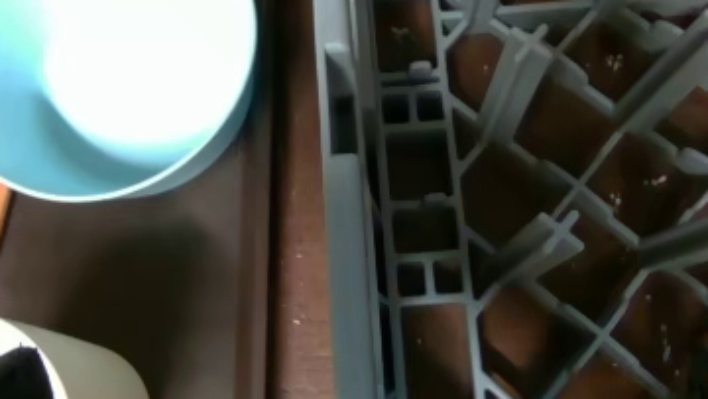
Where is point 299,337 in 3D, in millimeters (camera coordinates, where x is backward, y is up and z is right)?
(-247, -52, -21)

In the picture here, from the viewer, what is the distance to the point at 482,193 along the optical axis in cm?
25.0

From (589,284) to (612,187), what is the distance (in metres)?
0.039

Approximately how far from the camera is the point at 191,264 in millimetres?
256

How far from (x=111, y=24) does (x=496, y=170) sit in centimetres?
17.8

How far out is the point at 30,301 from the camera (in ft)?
0.844

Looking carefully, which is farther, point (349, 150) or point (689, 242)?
point (689, 242)

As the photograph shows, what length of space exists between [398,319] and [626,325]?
0.279 feet

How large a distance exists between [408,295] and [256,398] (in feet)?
0.224

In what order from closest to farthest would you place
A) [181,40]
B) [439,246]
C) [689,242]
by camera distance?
[689,242]
[439,246]
[181,40]

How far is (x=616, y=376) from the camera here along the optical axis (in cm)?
23.6

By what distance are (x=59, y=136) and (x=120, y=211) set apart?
1.64 inches

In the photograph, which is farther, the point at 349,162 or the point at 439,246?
the point at 439,246

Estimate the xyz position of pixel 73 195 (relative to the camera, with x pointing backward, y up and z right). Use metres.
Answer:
(-0.226, 0.001, -0.100)

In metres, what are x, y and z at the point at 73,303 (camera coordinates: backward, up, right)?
(-0.256, -0.042, -0.112)

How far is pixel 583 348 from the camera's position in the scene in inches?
9.28

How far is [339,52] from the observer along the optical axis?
16.9 centimetres

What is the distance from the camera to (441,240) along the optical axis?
245 millimetres

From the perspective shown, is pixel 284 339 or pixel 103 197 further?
pixel 284 339

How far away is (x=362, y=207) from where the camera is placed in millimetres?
160

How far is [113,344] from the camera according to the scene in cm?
25.1

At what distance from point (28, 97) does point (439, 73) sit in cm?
17.1

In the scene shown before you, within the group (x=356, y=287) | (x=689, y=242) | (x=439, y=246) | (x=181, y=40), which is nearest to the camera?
(x=356, y=287)
